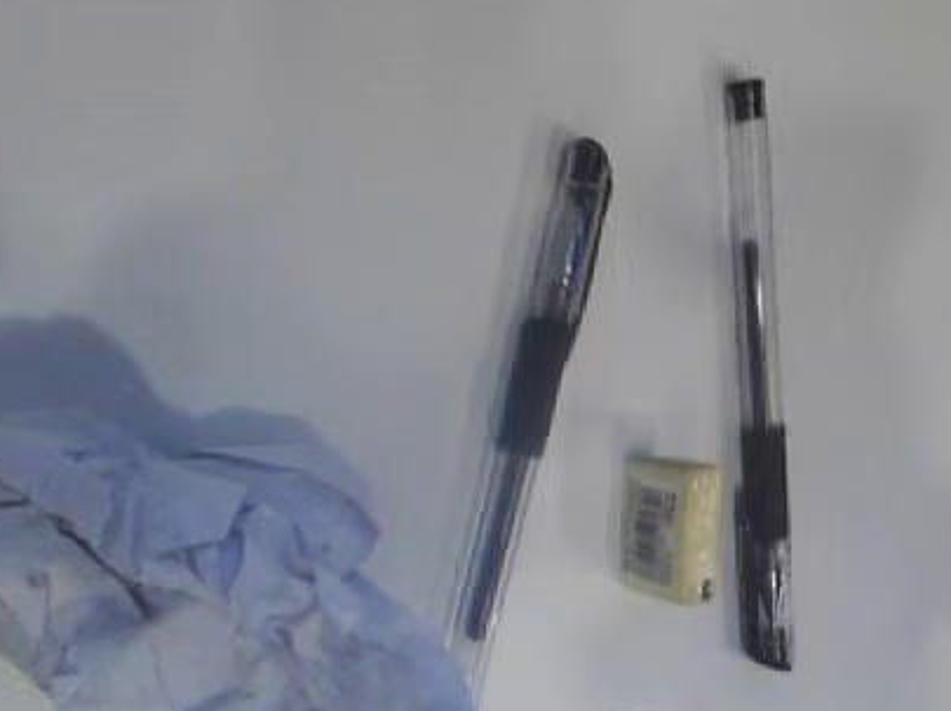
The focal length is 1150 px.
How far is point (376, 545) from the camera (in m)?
0.245
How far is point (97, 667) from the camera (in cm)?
18.8
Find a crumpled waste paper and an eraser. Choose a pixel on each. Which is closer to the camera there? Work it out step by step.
Crumpled waste paper: pixel (179, 594), depth: about 18.8 cm
Eraser: pixel (668, 526), depth: about 26.7 cm
Compare the depths: 18.8 < 26.7
Closer: crumpled waste paper
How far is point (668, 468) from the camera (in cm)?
26.8
